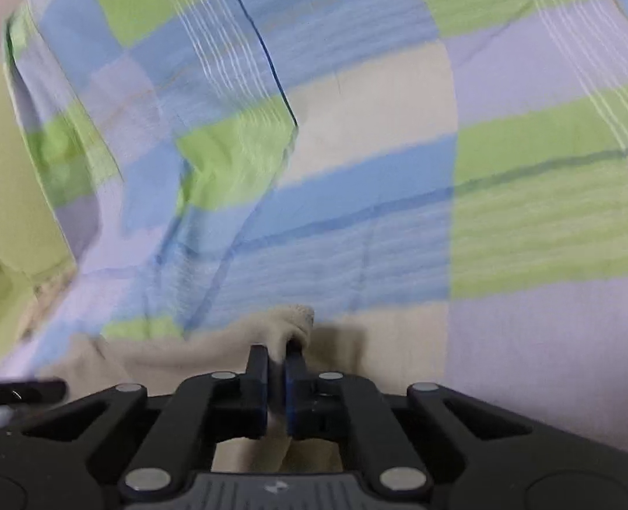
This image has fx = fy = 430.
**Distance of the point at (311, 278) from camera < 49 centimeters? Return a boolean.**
True

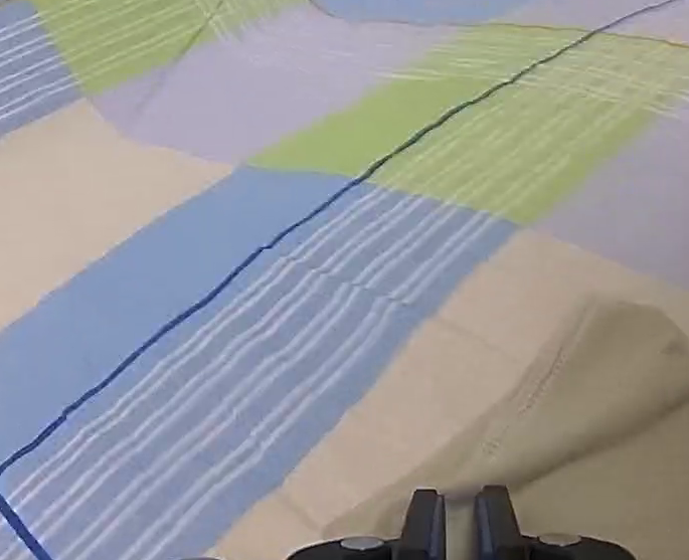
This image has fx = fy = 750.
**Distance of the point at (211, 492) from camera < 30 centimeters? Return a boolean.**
True

